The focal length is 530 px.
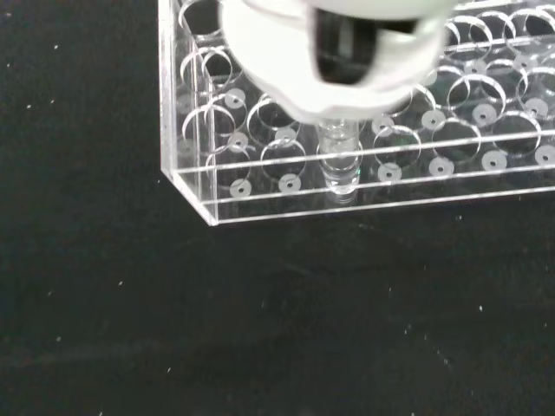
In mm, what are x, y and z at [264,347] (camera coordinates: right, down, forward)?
(-7, 62, 236)

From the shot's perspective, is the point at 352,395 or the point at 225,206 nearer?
the point at 352,395

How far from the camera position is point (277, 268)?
0.25 metres

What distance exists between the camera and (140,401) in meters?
0.23

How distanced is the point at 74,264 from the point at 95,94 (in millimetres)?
91

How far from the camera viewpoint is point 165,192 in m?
0.26

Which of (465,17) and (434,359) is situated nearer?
(434,359)

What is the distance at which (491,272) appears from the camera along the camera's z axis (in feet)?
0.78

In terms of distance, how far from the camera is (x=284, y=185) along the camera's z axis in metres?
0.25

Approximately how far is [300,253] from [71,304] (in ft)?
0.36

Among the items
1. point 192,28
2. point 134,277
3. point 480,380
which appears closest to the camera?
point 480,380

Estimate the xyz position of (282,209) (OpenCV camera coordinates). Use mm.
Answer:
(1, 0, 253)

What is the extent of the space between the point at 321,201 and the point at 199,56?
0.09m

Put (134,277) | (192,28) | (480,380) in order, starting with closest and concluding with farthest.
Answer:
(480,380) → (134,277) → (192,28)

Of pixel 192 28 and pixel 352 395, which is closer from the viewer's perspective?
pixel 352 395

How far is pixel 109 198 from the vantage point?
26.4cm

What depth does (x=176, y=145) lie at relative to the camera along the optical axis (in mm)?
195

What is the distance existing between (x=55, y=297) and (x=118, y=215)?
0.05 meters

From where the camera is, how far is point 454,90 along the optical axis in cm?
25.4

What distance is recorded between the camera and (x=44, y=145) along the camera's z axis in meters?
0.28

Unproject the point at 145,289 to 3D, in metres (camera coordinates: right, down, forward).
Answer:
(-0.063, 0.037, 0.249)

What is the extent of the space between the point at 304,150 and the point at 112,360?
12.9cm

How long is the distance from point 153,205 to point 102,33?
0.11 m
